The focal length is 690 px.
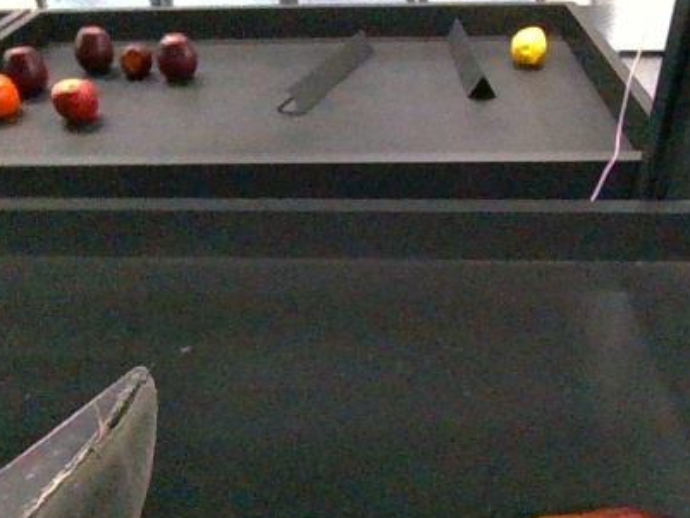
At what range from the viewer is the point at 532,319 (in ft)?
2.440

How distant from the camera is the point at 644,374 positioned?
26.28 inches

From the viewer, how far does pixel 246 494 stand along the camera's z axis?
22.45 inches

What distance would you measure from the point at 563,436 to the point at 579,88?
33.32 inches

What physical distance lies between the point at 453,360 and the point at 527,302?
5.21 inches

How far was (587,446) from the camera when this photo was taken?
594mm

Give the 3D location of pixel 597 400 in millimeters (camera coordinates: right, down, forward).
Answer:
(241, 134, 642)

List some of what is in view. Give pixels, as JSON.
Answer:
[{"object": "dark shelf", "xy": [345, 376]}]

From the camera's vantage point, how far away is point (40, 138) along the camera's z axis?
116.4 cm

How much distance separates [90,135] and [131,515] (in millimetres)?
1168

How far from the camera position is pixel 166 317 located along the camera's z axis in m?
0.767

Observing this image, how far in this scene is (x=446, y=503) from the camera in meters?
0.552

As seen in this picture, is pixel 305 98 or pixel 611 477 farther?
pixel 305 98

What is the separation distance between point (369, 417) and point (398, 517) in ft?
0.358

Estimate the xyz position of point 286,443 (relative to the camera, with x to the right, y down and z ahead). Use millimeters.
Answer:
(-51, 163, 613)

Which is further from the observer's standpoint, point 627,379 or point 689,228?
point 689,228

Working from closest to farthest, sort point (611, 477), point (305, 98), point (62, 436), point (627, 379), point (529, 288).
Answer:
point (62, 436) → point (611, 477) → point (627, 379) → point (529, 288) → point (305, 98)

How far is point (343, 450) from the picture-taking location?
605 mm
